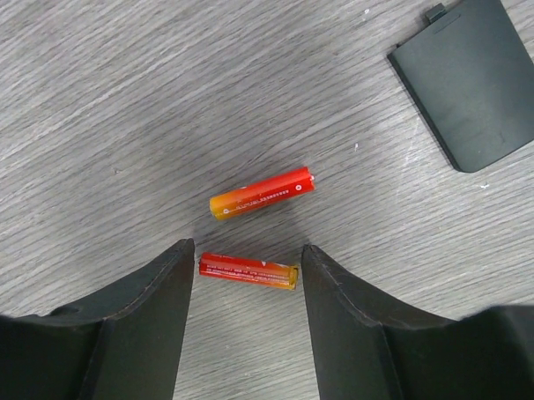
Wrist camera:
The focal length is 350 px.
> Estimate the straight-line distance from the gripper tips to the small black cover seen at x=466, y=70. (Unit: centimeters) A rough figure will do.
I estimate 11 cm.
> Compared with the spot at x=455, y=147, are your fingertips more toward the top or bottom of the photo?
The fingertips are closer to the bottom edge than the spot at x=455, y=147.
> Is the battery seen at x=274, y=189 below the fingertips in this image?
Nope.
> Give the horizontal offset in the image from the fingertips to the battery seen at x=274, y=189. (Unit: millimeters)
Looks like 11 mm right.
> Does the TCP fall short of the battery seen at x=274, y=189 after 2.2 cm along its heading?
Nope.
